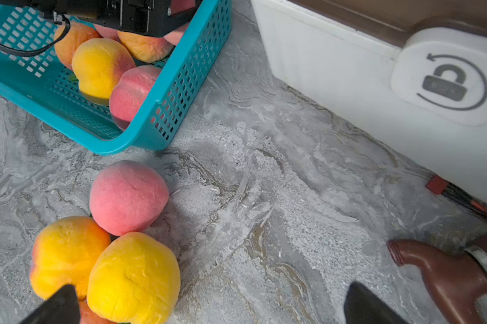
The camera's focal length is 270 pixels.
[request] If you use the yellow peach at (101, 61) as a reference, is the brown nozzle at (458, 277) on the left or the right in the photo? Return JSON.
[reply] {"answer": "right"}
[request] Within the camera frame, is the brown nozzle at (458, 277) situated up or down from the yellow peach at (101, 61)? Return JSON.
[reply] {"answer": "down"}
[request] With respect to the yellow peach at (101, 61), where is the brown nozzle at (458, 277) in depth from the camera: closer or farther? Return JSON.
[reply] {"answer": "closer"}
